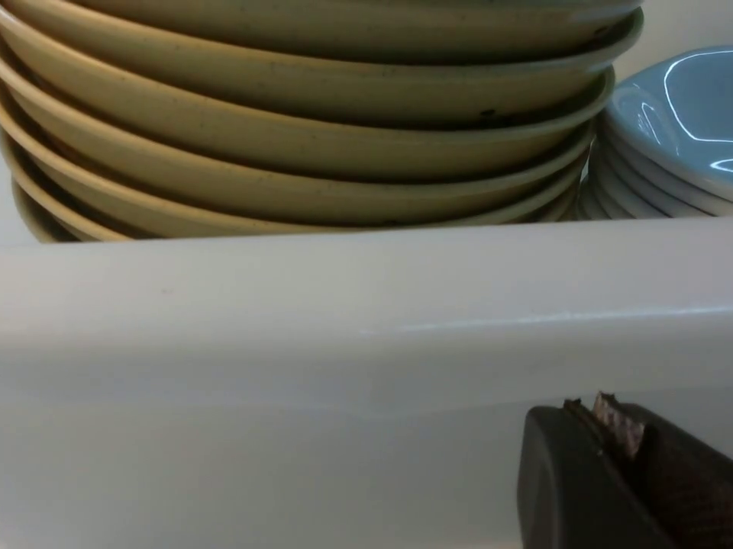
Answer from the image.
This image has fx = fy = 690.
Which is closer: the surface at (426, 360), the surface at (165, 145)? surface at (426, 360)
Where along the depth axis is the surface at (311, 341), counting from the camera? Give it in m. 0.102
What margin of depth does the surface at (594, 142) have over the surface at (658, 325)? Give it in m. 0.135
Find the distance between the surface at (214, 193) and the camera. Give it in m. 0.168
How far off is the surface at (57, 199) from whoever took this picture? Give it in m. 0.183
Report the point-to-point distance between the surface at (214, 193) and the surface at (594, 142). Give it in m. 0.136
